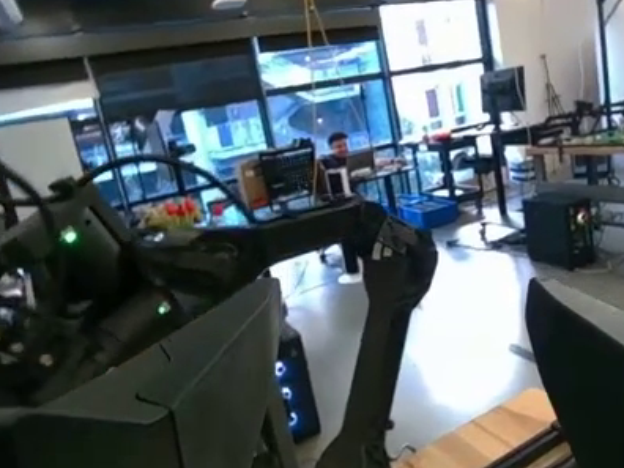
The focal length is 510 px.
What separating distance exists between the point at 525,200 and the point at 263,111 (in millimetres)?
2577

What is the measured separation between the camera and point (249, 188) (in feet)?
13.721

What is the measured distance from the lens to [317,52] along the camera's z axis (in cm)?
506.2

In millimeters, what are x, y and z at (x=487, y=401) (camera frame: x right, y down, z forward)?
(809, 766, 2290)

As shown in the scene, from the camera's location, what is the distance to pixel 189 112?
15.686 ft

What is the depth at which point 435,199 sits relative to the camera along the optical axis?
5449 mm

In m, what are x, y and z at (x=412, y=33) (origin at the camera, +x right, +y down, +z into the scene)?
(1.071, -2.135, 5.293)

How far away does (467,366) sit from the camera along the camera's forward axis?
2.633 metres

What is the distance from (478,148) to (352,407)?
5.056 metres

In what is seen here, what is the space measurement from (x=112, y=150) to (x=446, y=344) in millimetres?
3327

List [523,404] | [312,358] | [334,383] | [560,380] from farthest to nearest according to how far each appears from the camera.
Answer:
[312,358]
[334,383]
[523,404]
[560,380]

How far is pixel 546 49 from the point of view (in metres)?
5.404

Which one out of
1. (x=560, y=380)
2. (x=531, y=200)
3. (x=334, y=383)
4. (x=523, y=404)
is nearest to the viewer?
(x=560, y=380)

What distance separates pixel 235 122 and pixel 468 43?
8.962ft

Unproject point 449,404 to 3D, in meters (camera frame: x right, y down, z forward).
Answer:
(0.648, 0.794, 2.353)

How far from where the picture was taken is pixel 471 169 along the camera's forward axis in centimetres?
540.5

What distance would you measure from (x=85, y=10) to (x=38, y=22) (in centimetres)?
37.5

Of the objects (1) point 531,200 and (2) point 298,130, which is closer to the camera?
(1) point 531,200

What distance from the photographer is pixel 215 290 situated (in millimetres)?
414

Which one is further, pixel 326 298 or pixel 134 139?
pixel 134 139

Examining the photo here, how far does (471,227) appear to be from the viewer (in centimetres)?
499.8

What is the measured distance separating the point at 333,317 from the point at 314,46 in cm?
283.5
